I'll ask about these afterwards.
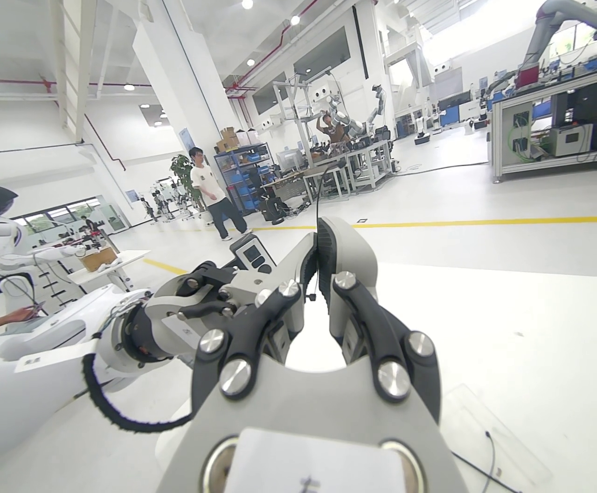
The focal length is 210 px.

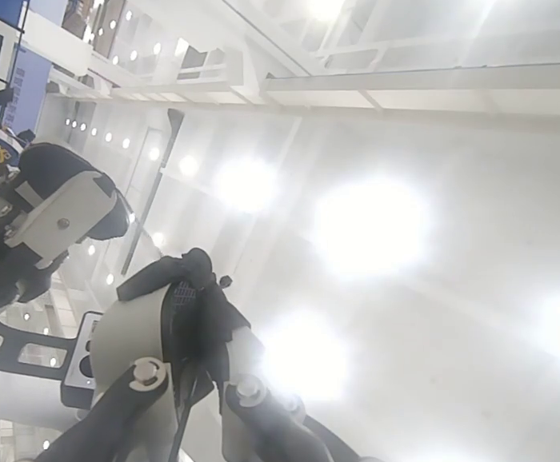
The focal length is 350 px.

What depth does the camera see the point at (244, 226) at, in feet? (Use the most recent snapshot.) 16.8
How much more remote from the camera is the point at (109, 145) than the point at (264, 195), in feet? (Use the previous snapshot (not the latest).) 5.1
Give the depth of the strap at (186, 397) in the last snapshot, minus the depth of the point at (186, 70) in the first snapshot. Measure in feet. -14.1
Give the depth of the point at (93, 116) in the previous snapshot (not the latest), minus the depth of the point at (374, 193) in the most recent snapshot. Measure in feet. 4.6
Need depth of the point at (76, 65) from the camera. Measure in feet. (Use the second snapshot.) 19.2
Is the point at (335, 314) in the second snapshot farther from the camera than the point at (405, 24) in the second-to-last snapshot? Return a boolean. False
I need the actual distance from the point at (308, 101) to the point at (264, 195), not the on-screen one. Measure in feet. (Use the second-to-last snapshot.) 7.4
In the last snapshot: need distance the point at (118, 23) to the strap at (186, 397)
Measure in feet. 26.2
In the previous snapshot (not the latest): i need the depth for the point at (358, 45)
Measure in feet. 17.6
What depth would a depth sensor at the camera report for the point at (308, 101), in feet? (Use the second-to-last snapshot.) 14.5
